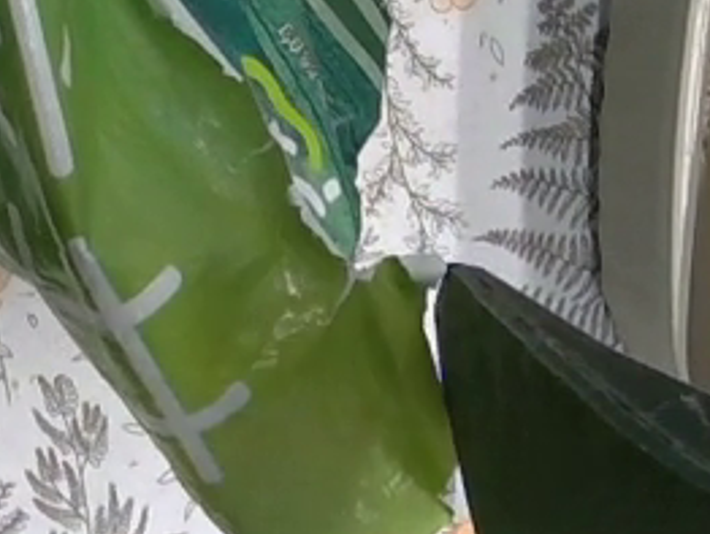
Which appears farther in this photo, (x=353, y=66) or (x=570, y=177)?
(x=570, y=177)

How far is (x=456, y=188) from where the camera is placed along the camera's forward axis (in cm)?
34.5

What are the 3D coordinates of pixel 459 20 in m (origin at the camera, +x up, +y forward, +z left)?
(0.076, 0.331, -0.032)

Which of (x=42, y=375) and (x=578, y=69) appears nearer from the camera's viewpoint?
(x=42, y=375)

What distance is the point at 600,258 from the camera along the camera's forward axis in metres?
0.372

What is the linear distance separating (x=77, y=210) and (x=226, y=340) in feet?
0.085

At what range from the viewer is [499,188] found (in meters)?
0.351

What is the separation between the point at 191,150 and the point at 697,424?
0.061 m

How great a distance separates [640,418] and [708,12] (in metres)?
0.216

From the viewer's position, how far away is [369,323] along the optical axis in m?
0.141

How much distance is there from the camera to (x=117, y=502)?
1.063 feet

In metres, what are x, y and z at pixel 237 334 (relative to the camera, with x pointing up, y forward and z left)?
(-0.008, 0.131, 0.015)

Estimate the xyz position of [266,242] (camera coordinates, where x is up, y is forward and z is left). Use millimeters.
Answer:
(3, 131, 11)

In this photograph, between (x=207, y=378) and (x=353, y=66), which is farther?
(x=353, y=66)

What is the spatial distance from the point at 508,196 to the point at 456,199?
0.060 feet

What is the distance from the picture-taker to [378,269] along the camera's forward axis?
140 millimetres

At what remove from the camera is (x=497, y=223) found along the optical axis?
0.353m

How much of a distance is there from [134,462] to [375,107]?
15.3cm

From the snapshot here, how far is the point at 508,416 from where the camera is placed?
4.89 inches

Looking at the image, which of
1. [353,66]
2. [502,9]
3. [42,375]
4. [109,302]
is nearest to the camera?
[109,302]

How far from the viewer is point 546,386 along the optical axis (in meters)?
0.111

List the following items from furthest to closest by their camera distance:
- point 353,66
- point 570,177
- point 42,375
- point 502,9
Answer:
point 570,177 > point 502,9 > point 42,375 > point 353,66

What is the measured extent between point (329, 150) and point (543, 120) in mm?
177
